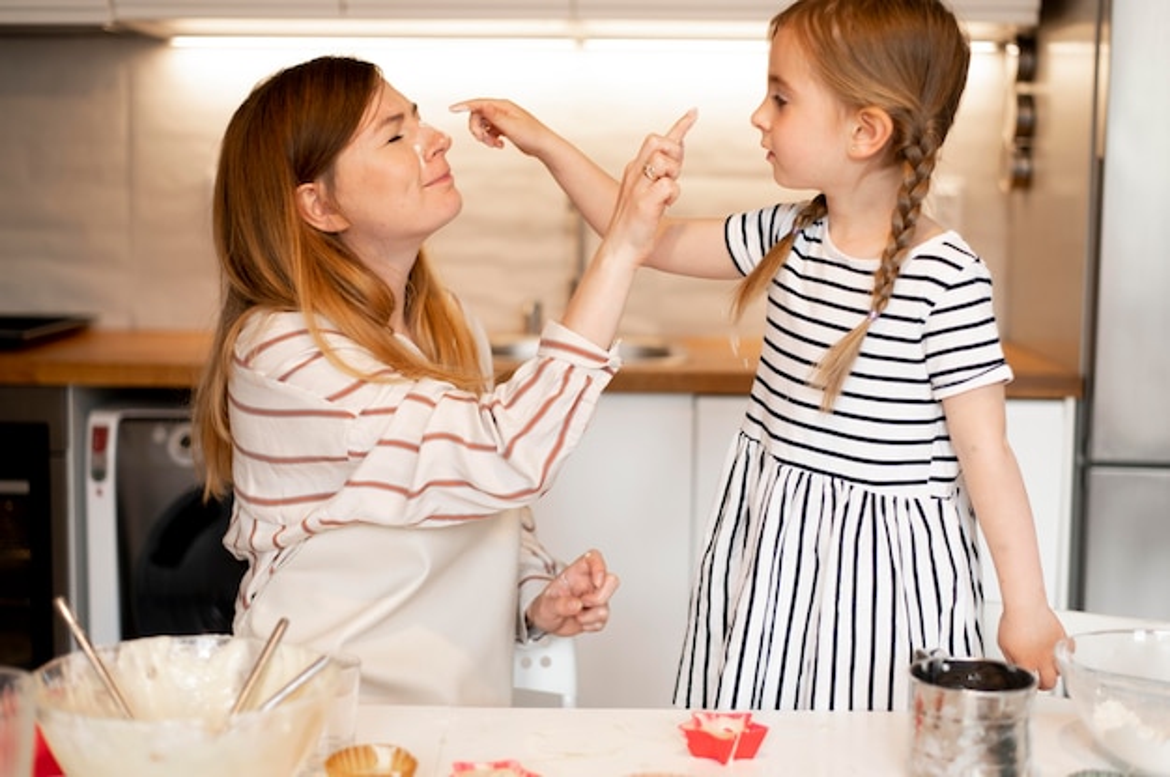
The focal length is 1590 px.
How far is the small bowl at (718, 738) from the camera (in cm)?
122.4
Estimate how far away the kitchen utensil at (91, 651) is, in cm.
111.8
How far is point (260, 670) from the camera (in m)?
1.125
